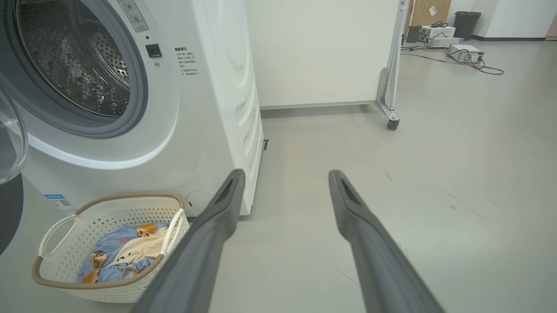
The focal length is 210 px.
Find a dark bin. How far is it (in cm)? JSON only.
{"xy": [468, 20], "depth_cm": 207.2}
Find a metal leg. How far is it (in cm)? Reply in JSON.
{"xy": [382, 90], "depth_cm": 95.0}
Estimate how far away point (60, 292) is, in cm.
45.0
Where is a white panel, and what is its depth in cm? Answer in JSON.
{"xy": [317, 52], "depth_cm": 86.1}
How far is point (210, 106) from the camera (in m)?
0.381
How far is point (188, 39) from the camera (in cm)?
31.8
